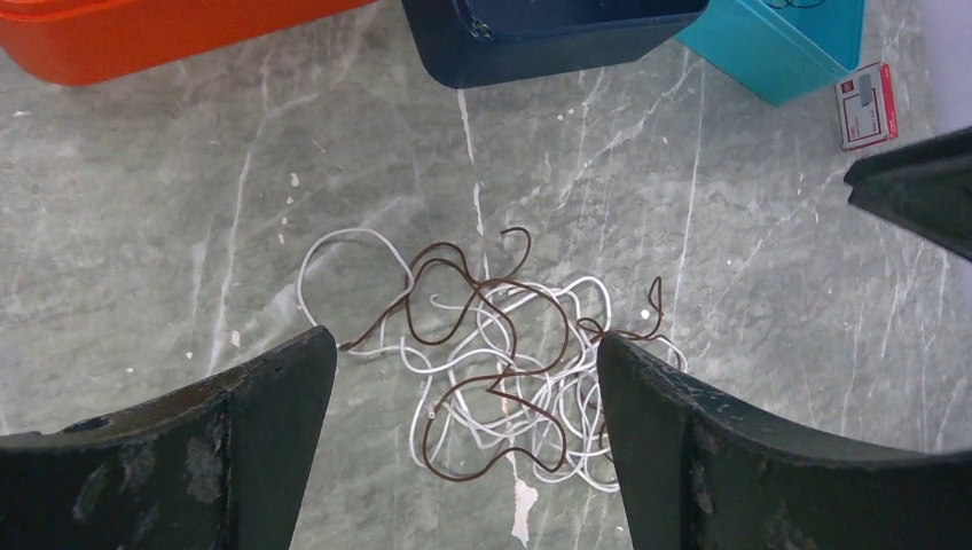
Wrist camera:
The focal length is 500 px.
* **finger-to-navy tray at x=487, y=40 gap:** 166 millimeters
